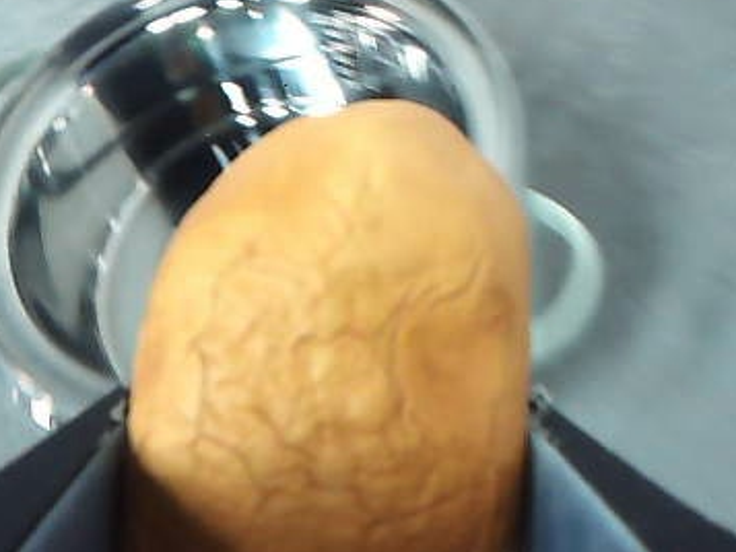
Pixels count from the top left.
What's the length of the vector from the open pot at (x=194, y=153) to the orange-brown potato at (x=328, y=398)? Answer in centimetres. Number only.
39.4
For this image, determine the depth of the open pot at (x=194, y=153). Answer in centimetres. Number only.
47.3
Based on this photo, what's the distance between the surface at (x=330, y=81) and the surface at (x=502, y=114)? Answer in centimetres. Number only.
10.5
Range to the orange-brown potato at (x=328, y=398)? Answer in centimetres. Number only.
9.6
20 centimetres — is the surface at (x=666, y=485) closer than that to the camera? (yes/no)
no
